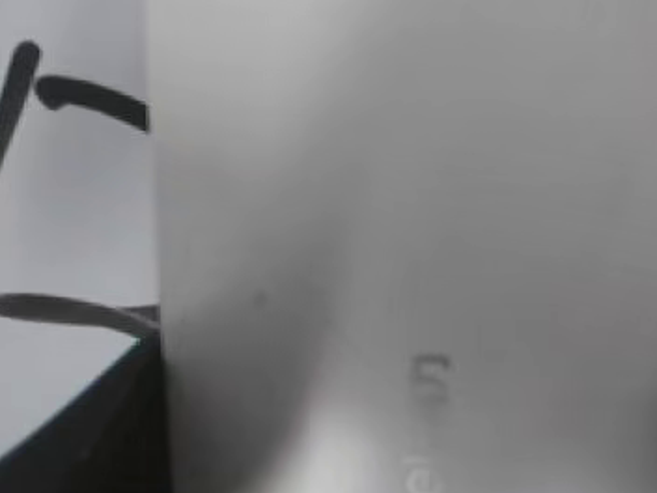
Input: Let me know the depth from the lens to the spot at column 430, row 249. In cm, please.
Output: 9.6
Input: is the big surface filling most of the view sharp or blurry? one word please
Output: blurry
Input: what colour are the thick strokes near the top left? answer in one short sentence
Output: the strokes are black.
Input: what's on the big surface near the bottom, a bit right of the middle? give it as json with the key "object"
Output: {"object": "faint printed characters"}
